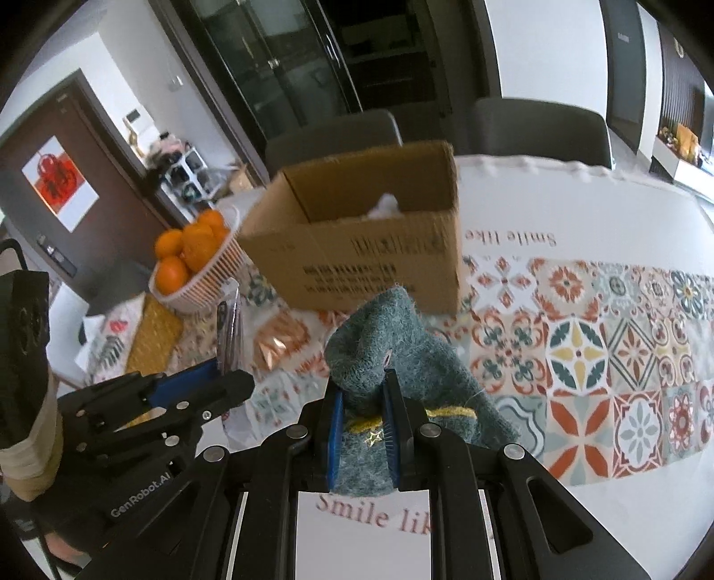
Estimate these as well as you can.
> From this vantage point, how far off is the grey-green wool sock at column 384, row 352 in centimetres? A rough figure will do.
approximately 11 centimeters
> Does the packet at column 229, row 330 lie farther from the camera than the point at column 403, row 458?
yes
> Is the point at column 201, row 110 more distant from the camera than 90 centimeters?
yes
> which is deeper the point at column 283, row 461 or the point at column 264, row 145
the point at column 264, row 145
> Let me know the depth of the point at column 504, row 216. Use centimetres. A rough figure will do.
approximately 38 centimeters
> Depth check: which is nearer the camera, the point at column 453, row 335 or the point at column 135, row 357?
the point at column 453, row 335
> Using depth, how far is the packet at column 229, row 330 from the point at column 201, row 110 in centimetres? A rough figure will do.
approximately 186 centimeters
